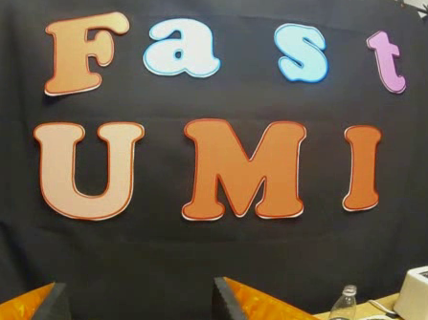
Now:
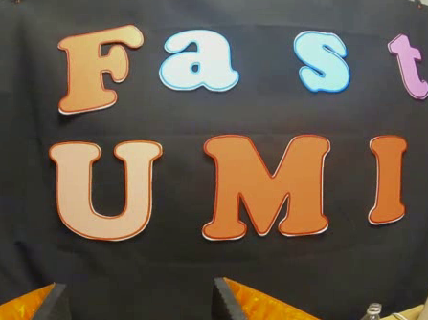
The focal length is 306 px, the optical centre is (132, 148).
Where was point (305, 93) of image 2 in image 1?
[284, 82]
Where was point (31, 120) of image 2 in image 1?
[16, 101]
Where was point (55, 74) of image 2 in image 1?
[41, 57]
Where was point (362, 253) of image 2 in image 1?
[337, 238]
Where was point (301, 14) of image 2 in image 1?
[283, 8]
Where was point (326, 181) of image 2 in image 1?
[302, 167]
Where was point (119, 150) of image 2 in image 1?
[102, 131]
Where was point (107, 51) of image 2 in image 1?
[93, 36]
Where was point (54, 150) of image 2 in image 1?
[38, 130]
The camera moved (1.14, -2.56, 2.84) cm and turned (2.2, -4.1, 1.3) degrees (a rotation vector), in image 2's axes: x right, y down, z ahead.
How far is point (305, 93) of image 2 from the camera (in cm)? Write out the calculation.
Same point in image 1: (284, 82)
Lens distortion: too large to triangulate
Estimated depth: about 77.6 cm
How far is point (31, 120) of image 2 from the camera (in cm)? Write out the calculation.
Same point in image 1: (16, 101)
Lens distortion: too large to triangulate
Estimated depth: about 94.9 cm
